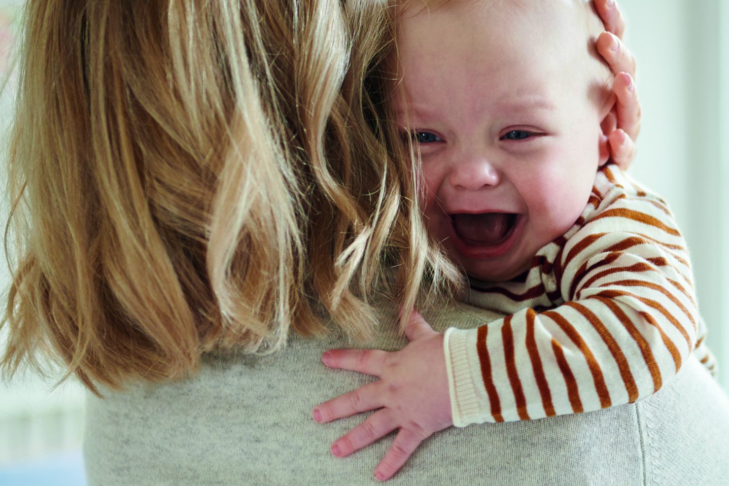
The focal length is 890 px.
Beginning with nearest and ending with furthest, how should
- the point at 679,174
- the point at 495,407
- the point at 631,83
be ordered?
the point at 495,407, the point at 631,83, the point at 679,174

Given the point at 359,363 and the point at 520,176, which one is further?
the point at 520,176

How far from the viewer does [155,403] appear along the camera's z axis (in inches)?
25.6

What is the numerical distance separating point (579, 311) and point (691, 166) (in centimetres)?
203

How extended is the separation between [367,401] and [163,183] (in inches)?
7.7

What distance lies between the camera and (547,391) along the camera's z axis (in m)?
0.55

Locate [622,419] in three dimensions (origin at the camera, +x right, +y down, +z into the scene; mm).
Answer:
(165, 113, 553)

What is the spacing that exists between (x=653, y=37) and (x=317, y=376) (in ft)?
6.78

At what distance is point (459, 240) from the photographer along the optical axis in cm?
90

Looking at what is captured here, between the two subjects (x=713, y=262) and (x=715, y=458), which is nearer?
(x=715, y=458)

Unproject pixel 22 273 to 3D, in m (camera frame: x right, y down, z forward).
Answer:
(-0.26, 0.02, 0.72)

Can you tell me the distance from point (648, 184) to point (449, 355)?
6.30 ft

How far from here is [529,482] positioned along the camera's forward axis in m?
0.53

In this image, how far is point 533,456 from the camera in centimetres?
54

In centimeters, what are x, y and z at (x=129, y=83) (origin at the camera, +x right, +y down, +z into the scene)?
(-15, -10, 60)

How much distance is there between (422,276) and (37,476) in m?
1.19

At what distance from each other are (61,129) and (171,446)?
0.23 metres

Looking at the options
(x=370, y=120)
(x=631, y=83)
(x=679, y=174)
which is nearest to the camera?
(x=370, y=120)

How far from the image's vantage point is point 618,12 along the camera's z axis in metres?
0.93

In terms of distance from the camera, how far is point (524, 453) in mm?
544

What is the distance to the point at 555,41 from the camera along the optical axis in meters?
0.85

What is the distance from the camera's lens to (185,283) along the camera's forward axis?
0.63 m

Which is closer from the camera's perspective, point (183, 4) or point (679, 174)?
point (183, 4)
